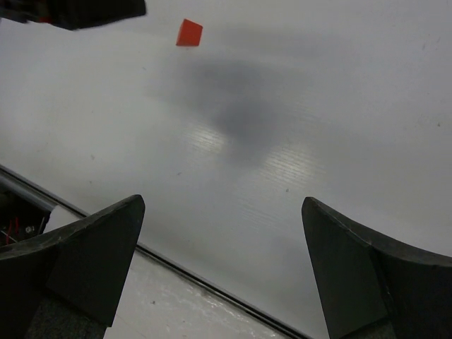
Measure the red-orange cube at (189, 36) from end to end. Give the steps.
Real size ≈ 3.4 cm
Opposite edges: (187, 45), (193, 21)
Size in pixels = sqrt((193 - 187)^2 + (45 - 21)^2) = 25 px
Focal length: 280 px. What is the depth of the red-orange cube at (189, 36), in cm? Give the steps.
Distance = focal length * real size / size in pixels = 280 * 3.4 / 25 = 38.1 cm
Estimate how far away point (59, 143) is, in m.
0.468
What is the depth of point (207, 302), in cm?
33.0
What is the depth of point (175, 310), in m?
0.344
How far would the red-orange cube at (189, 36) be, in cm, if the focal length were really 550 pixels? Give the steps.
Distance = focal length * real size / size in pixels = 550 * 3.4 / 25 = 74.8 cm
